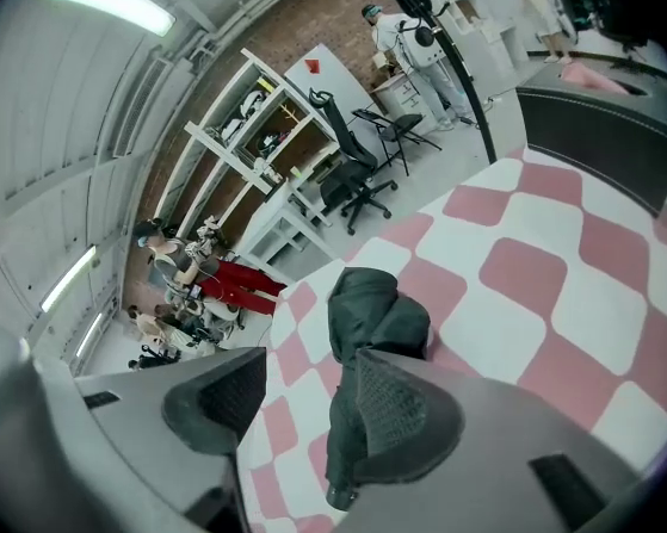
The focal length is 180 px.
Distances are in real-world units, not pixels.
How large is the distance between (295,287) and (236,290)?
4.129 ft

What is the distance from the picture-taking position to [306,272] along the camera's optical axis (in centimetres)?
206.0

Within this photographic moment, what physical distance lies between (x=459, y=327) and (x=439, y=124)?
2773 millimetres

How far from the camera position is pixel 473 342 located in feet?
0.487

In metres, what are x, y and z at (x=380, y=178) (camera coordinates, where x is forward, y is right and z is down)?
(2.023, 0.571, -1.048)

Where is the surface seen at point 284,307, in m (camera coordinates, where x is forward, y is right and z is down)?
(0.381, -0.106, 0.090)

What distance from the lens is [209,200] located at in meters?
2.472

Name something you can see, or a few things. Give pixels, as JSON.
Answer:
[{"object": "umbrella", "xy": [374, 317]}]

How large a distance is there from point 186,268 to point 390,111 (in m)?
3.017

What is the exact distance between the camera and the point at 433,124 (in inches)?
72.31

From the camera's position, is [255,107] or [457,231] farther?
[255,107]

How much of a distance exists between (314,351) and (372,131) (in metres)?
2.339

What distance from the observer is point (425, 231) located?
25.4 cm

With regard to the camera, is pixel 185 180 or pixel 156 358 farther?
pixel 156 358

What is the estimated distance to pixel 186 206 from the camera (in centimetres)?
243.3

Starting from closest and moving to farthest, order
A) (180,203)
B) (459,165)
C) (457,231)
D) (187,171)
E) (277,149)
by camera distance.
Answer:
(457,231)
(459,165)
(277,149)
(187,171)
(180,203)

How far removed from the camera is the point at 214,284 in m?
1.285

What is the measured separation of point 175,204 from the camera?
2.325 metres
